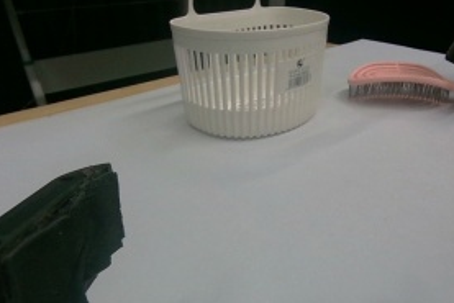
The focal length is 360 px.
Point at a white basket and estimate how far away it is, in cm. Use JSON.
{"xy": [248, 51], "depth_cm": 29.6}
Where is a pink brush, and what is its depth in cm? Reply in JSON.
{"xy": [387, 79], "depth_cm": 41.2}
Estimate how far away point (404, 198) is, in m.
0.26
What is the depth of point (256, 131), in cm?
33.9
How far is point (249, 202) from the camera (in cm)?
25.9
